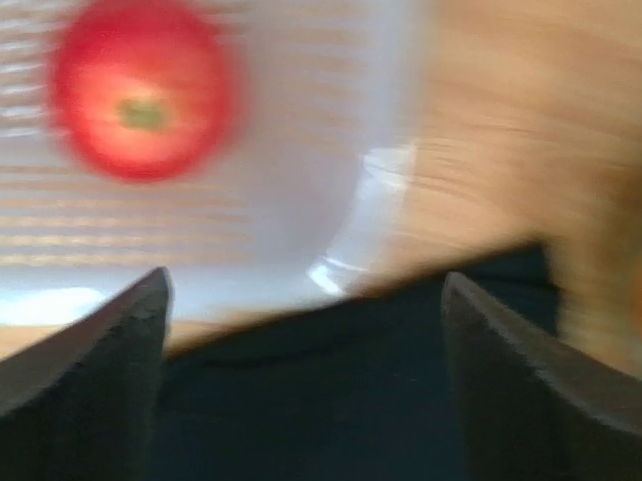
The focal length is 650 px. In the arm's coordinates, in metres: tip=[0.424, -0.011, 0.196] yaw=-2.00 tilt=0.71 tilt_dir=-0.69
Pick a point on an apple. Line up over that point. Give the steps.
Apple: pixel (142, 85)
Spot straight below the gripper: (240, 184)
Gap right in the picture ≈ -0.039 m
Gap up in the picture ≈ 0.044 m
Picture right, in the arm's axes = (cos(yaw), sin(yaw)) = (cos(-2.00), sin(-2.00)) = (-0.416, -0.909)
Picture up, in the arm's axes = (-sin(yaw), cos(yaw)) = (0.909, -0.416)
Move = gap right * picture right + gap up * picture up = -0.039 * (-0.416, -0.909) + 0.044 * (0.909, -0.416) = (0.056, 0.017) m
Target = tip + move = (0.424, -0.011) + (0.056, 0.017) = (0.480, 0.006) m
Length of the move = sqrt(0.056^2 + 0.017^2) = 0.059 m
Lined up before the move (within 0.02 m)? 0.059 >= 0.02, so no
